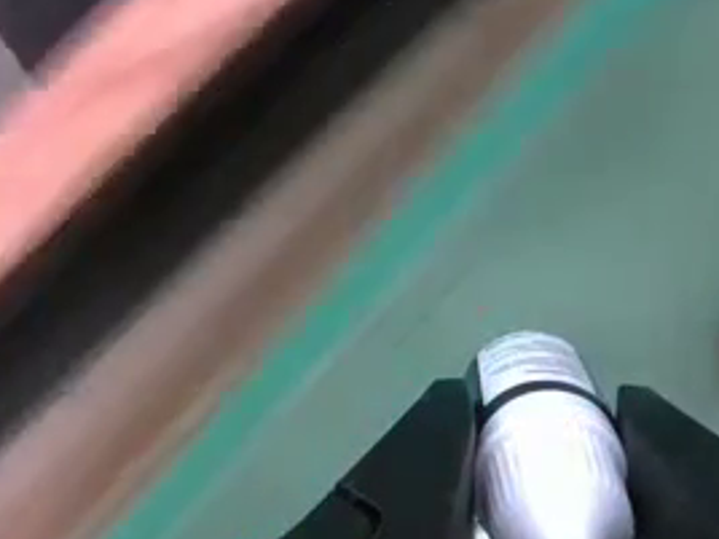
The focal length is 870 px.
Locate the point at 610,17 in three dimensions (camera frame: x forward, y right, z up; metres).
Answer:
(0.159, 0.047, 0.048)

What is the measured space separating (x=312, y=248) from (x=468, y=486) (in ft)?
0.297

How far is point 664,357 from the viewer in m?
0.164

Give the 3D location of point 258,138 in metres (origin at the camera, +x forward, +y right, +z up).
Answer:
(0.166, -0.018, 0.024)

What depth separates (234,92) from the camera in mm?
163

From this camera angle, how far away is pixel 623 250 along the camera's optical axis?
163 millimetres

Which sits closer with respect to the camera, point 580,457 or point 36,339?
point 580,457

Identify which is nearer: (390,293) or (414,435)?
(414,435)

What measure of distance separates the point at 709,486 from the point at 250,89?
4.51 inches

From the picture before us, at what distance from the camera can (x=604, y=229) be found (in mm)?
163

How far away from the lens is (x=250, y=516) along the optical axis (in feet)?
0.575

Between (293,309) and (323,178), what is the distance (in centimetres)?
2.6

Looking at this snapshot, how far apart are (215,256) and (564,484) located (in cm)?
10.0

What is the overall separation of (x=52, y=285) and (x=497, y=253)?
83 mm

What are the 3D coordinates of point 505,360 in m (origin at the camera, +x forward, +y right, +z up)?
(0.109, 0.019, -0.012)

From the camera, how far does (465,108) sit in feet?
0.537

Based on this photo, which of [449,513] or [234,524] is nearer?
[449,513]

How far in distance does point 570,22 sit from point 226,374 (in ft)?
0.308

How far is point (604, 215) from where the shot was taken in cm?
16.3

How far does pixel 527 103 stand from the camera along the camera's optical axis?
16.3 centimetres

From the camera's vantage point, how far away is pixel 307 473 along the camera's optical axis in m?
0.173
